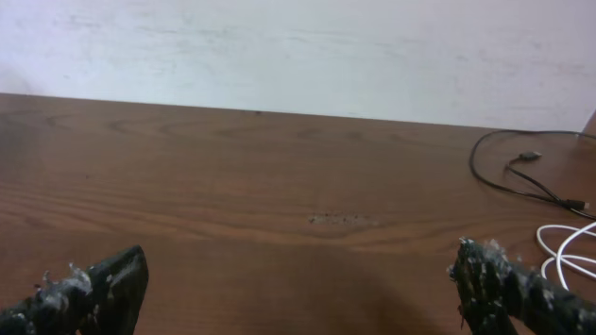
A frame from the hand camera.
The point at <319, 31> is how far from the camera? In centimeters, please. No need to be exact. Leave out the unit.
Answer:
54
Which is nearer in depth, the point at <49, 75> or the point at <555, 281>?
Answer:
point at <555, 281>
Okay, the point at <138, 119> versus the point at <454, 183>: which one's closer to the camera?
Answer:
point at <454, 183>
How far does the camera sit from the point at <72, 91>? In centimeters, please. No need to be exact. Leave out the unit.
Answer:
60
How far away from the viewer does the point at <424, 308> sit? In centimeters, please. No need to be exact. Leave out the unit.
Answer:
27
